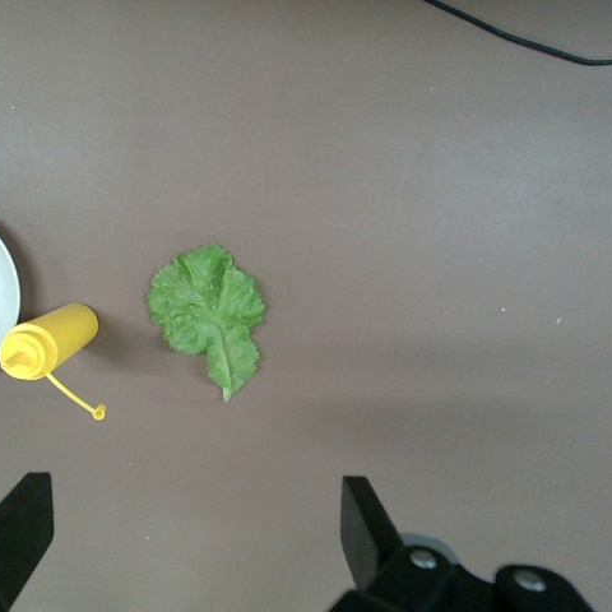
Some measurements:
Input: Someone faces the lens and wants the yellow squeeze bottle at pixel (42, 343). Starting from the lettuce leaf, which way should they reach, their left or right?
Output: right
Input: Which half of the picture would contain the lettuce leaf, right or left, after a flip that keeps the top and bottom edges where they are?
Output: right
